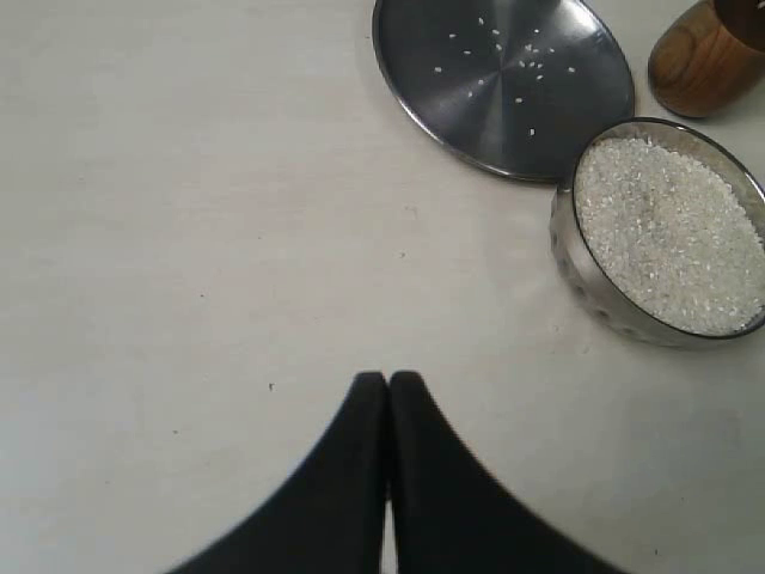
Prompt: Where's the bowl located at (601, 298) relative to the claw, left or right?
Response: Right

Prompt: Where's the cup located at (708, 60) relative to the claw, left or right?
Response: Right

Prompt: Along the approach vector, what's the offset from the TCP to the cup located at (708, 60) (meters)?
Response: About 0.330 m

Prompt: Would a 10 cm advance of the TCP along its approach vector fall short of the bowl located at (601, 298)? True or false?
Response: True

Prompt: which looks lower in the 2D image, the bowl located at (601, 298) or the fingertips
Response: The fingertips

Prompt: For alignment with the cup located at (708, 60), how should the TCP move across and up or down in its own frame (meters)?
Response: Right by 0.224 m / up by 0.057 m

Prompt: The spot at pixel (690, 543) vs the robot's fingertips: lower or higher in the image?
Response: Lower

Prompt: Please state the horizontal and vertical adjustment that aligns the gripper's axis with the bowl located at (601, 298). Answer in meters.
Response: Right by 0.118 m / down by 0.060 m

